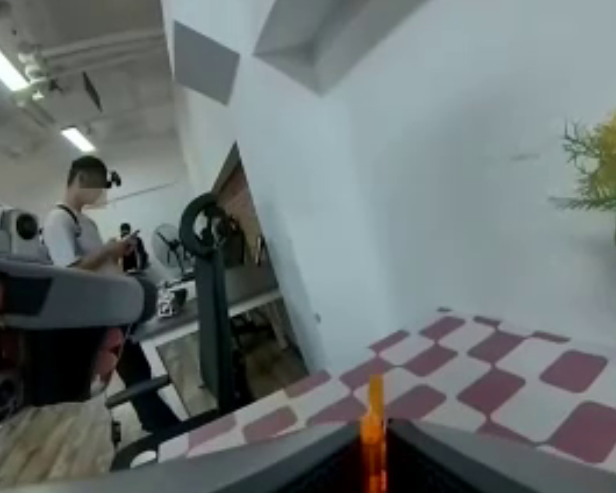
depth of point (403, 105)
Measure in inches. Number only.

25.2

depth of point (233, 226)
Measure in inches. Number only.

131.6

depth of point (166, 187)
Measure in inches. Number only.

248.7

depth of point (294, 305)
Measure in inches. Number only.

46.3

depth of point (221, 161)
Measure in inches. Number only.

87.5

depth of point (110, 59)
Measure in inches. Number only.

116.0

